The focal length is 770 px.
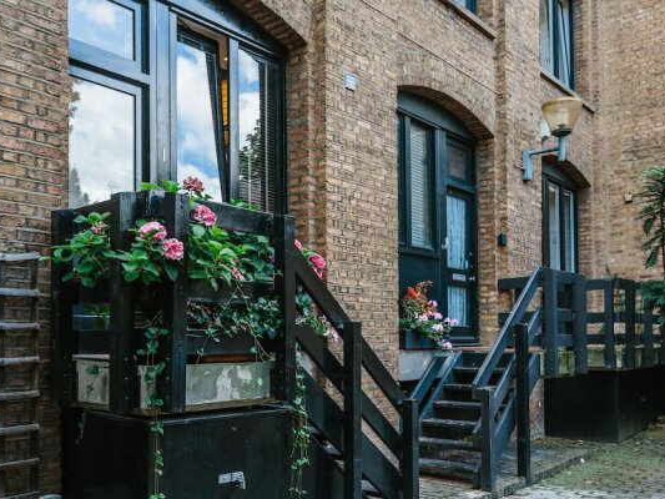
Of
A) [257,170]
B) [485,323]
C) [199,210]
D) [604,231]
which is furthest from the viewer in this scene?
[604,231]

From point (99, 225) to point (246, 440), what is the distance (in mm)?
1458

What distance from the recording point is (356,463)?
5.06m

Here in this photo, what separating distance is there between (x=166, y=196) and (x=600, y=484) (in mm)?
5186

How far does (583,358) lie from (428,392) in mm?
1667

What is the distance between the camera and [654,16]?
12134mm

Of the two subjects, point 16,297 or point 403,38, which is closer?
point 16,297

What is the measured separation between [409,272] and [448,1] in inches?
123

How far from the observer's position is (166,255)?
381 cm

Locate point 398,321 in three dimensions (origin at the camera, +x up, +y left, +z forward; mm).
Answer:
(-711, -656, 7632)

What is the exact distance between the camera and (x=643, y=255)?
12.0 metres

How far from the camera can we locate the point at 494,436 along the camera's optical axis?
6673 millimetres

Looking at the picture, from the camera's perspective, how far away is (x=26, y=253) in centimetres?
443

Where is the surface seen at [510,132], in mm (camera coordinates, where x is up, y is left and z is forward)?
(1472, -2251, 9696)

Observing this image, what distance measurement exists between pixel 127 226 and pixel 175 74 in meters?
2.26

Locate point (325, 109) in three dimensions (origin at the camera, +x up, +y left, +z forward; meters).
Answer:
(1.23, 0.07, 6.77)

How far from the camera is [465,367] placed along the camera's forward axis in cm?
818

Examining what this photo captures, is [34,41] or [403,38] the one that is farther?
[403,38]

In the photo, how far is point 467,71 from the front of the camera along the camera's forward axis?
357 inches

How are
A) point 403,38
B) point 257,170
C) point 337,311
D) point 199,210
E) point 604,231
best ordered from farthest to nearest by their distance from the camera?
point 604,231 > point 403,38 > point 257,170 > point 337,311 > point 199,210

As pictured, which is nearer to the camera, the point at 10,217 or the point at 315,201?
the point at 10,217

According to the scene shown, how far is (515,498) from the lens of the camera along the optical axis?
6464 mm

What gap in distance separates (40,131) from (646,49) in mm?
10451
